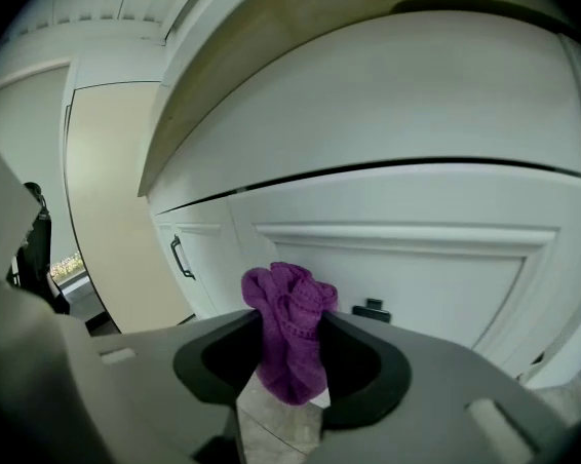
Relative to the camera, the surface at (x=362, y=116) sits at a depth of 0.066 metres.
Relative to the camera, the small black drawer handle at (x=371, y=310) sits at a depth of 0.107 metres.
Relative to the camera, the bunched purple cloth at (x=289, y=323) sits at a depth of 0.091 metres.
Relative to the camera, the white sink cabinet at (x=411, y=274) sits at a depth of 0.080 metres.
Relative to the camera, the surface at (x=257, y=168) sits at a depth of 0.119 metres.
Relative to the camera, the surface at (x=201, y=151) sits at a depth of 0.158 metres.
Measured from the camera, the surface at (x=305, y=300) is 0.096 metres away.
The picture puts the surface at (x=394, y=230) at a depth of 0.076 metres.
